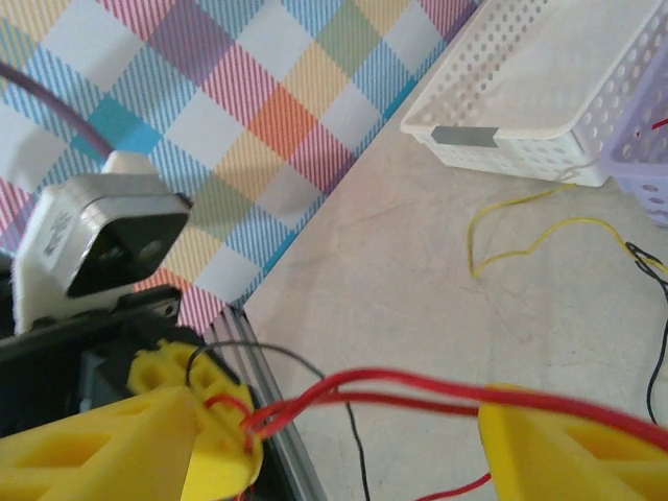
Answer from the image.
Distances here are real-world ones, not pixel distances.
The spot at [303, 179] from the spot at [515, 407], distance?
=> They're about 65.7 centimeters apart.
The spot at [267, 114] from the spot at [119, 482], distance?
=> They're about 64.1 centimeters apart.
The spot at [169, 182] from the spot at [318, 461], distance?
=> They're about 45.1 centimeters apart.
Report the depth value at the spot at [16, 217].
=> Its depth is about 56.4 centimeters.
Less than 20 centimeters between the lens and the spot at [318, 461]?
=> Nope
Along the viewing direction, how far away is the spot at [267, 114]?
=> Its depth is about 64.9 centimeters.
